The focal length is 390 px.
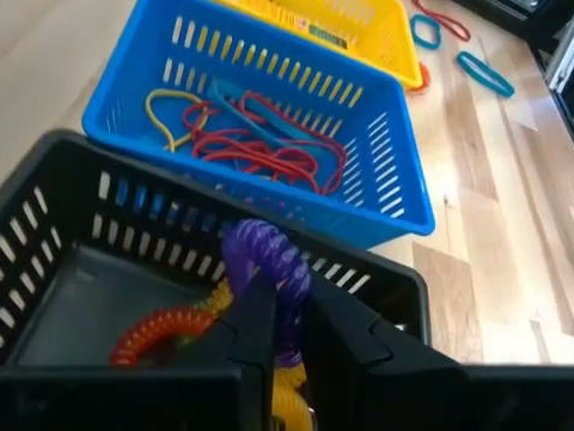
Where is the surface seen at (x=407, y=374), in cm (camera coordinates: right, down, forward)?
(1.4, 1.9, 4.7)

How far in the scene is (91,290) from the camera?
154 millimetres

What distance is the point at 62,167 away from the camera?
0.131m

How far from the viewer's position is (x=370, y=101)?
24.3 cm

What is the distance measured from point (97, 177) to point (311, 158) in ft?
0.387

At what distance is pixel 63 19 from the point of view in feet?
0.755

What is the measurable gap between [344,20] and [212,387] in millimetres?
337

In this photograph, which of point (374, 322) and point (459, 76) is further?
point (459, 76)

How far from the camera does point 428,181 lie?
301 mm

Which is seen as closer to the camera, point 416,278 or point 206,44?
point 416,278

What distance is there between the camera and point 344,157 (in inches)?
9.69

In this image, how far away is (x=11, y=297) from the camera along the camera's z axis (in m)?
0.125

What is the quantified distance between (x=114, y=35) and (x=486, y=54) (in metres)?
0.444

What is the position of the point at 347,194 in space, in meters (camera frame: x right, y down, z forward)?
(0.035, -0.012, 0.236)

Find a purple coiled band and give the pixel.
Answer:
[266, 254]

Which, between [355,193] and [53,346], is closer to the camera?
[53,346]

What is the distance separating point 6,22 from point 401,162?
0.237 meters

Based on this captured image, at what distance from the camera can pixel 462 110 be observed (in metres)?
0.387
